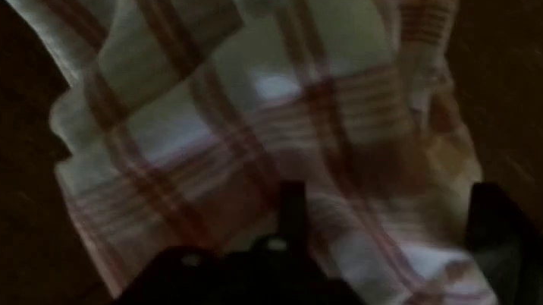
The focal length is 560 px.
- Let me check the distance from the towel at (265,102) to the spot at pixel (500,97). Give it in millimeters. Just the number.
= 151
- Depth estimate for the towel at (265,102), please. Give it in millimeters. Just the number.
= 170
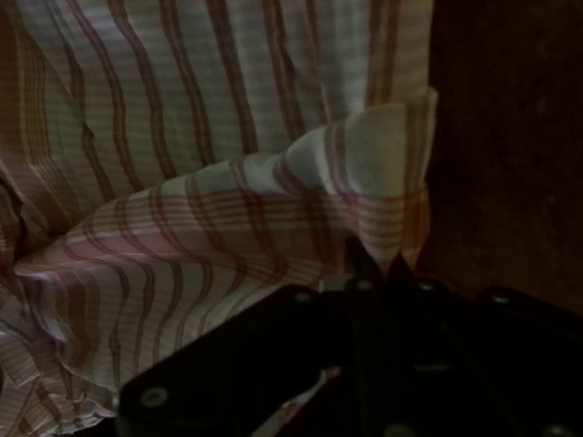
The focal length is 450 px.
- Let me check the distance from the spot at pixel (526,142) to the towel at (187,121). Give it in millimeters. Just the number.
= 152
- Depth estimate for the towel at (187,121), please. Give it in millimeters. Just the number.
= 224
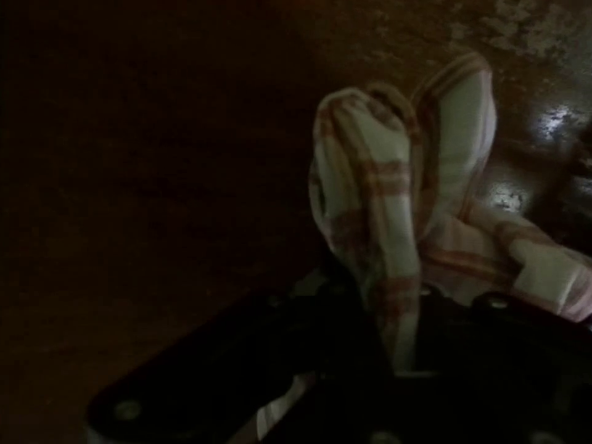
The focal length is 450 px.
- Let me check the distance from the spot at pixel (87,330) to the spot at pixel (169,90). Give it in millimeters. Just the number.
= 132
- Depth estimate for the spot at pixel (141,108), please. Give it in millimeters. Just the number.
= 191
